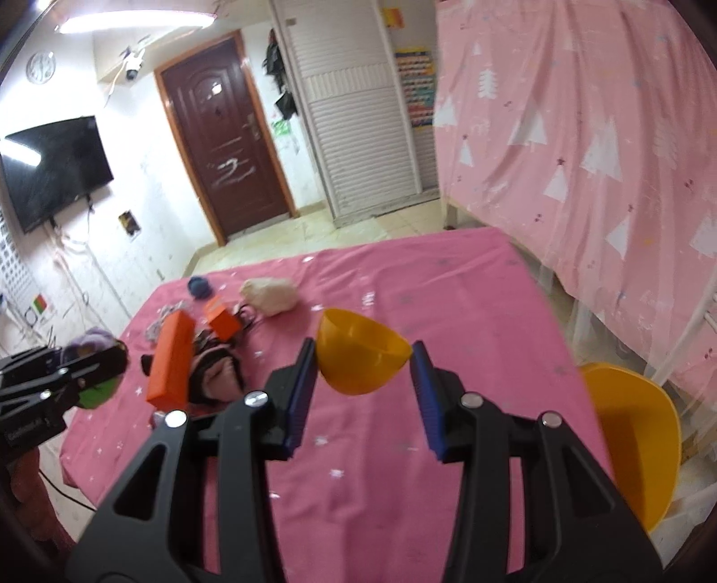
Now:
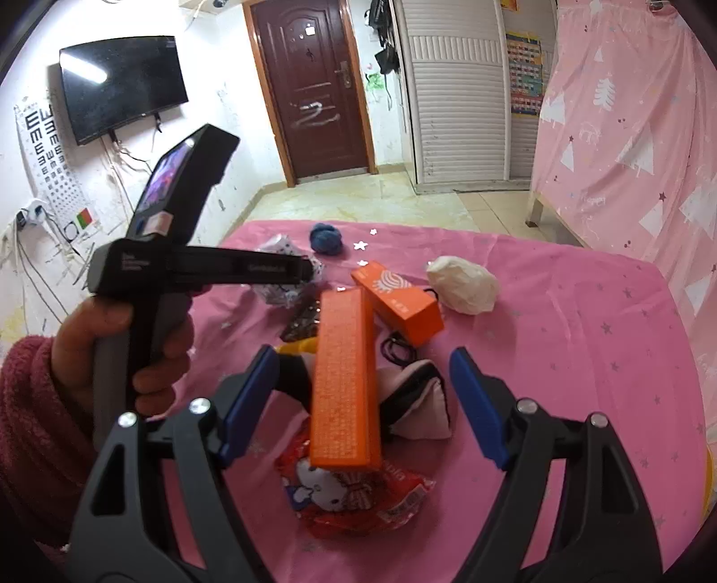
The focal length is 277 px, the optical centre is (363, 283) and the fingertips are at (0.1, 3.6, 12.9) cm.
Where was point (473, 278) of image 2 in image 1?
[260, 289]
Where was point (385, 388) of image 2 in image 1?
[191, 368]
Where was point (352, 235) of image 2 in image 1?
[219, 280]
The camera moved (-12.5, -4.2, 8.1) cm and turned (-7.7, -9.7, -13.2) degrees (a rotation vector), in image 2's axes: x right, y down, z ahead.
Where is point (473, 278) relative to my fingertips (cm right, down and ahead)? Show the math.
Match in image 1: (260, 289)
Lens distortion: too large to triangulate
Depth by eye ≈ 18.0 cm
Right of the camera ≈ 7.6 cm
Down from the camera ≈ -0.3 cm
From the fingertips = (right, down, depth) - fingertips = (7.6, -0.3, 18.0) - (0.1, 3.6, 12.9) = (7.5, -3.9, 5.1) cm
Between the fingers? no
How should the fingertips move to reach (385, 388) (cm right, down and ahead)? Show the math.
Match in image 1: (191, 368)
Lens distortion: too large to triangulate
Depth by eye ≈ 13.0 cm
Right of the camera ≈ 1.1 cm
Down from the camera ≈ 5.2 cm
From the fingertips = (right, down, depth) - fingertips = (1.1, 5.2, 13.0) - (0.1, 3.6, 12.9) = (1.0, 1.6, 0.1) cm
Between the fingers? maybe
